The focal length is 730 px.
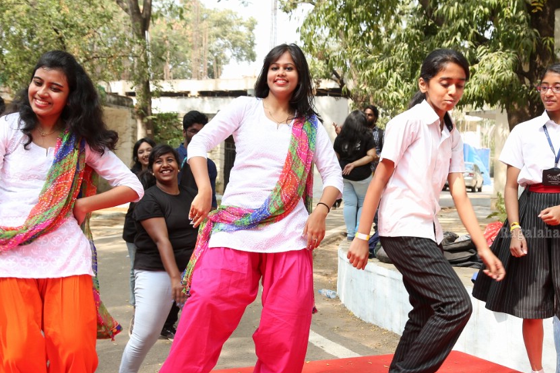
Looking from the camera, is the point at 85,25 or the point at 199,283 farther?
the point at 85,25

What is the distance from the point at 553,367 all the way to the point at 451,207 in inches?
633

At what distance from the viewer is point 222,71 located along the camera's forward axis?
220 ft

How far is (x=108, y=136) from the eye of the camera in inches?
136

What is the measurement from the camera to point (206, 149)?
356 cm

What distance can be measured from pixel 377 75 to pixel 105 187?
14684mm

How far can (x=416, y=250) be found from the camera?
3.37 meters

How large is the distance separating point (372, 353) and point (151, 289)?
7.70ft

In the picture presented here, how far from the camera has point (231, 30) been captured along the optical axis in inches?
2672

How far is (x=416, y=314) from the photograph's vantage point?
3457mm

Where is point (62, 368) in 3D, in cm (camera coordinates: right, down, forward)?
(-94, 79, 313)

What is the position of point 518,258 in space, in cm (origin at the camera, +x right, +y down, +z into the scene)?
(127, 39, 389)

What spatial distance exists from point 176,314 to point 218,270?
276cm

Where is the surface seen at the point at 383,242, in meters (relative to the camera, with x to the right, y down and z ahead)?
(0.49, 0.26, 3.47)

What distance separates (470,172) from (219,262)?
3153cm

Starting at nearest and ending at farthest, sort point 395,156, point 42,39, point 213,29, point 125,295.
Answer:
point 395,156 → point 125,295 → point 42,39 → point 213,29

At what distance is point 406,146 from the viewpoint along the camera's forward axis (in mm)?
3440

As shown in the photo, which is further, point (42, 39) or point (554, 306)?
point (42, 39)

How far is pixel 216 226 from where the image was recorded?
363 centimetres

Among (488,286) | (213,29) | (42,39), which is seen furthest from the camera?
(213,29)

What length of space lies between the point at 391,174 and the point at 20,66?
13701mm

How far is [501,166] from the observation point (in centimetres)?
1564

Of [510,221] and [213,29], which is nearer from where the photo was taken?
[510,221]
